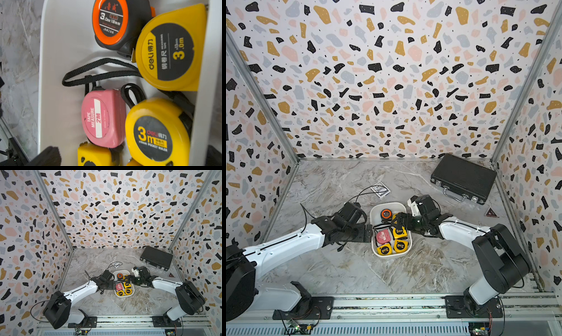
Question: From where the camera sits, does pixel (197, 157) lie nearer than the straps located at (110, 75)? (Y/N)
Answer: Y

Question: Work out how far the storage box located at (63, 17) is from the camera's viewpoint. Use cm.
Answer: Looks like 16.8 centimetres.

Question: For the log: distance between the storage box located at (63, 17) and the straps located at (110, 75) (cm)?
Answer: Roughly 8.0 centimetres in a straight line.

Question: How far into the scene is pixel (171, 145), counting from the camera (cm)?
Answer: It's roughly 10.7 centimetres from the lens.

